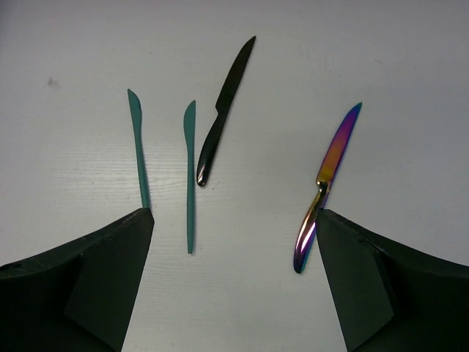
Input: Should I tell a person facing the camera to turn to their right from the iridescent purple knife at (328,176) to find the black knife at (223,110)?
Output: Yes.
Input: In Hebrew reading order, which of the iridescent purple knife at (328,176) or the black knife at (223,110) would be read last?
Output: The black knife.
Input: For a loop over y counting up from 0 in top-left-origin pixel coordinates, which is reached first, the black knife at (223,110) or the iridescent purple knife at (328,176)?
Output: The black knife.
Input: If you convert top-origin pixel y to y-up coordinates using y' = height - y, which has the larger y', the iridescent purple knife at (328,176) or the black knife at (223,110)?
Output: The black knife.
